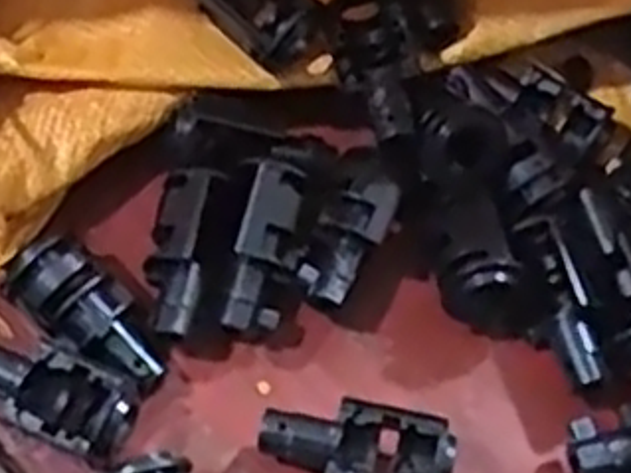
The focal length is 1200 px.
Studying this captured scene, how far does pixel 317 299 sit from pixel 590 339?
0.264 feet

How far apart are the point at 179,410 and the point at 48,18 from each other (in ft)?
0.453

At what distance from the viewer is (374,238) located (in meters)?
0.360

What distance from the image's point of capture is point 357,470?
1.100ft

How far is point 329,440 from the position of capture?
33.5cm

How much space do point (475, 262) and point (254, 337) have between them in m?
0.069

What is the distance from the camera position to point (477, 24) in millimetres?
384

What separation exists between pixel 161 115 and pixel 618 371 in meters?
0.159

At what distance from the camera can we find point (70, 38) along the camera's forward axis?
0.383 m

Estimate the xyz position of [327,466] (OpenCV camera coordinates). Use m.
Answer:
(0.003, 0.063, 0.333)

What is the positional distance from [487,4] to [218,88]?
0.304ft

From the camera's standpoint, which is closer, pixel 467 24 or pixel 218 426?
pixel 218 426

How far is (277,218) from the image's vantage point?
359 mm

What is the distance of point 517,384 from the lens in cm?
36.5

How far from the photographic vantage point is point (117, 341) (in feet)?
1.125

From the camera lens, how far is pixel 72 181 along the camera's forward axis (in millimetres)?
367

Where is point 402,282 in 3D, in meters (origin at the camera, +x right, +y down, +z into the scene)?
(0.027, 0.014, 0.377)

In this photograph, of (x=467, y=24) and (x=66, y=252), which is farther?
(x=467, y=24)

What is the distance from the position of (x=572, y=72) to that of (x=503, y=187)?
73mm

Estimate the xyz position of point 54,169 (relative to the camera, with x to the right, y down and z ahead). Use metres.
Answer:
(-0.079, -0.020, 0.361)
